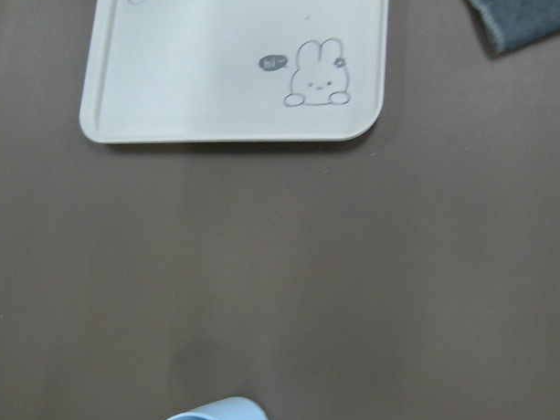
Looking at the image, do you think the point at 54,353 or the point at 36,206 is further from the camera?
the point at 36,206

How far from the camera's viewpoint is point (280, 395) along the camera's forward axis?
0.349 metres

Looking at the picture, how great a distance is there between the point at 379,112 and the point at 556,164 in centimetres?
14.0

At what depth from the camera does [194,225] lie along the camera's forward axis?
0.396 meters

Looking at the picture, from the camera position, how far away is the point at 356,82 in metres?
0.371

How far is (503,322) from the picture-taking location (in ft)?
1.024

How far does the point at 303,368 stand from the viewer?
1.141 ft

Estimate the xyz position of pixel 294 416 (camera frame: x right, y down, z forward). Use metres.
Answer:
(0.012, 0.168, 0.344)

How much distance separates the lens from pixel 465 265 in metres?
0.326

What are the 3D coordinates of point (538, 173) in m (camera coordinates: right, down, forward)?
(0.198, -0.028, 0.321)

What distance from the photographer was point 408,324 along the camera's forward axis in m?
0.331

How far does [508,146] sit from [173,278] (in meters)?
0.308

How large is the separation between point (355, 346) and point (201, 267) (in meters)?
0.152

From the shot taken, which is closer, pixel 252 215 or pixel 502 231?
pixel 502 231

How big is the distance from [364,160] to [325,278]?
10.6 cm

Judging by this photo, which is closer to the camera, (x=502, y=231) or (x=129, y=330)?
(x=502, y=231)

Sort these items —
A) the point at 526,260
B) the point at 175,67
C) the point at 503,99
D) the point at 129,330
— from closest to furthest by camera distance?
1. the point at 526,260
2. the point at 503,99
3. the point at 129,330
4. the point at 175,67

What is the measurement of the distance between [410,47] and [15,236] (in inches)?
17.34

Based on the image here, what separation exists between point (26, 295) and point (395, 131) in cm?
40.0

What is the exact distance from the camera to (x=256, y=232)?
37.8cm

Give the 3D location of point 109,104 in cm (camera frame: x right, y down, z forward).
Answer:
(-17.9, -11.1, 44.4)

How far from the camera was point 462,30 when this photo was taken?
1.161ft

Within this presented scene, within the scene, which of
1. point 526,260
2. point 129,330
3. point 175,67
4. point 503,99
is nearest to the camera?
point 526,260
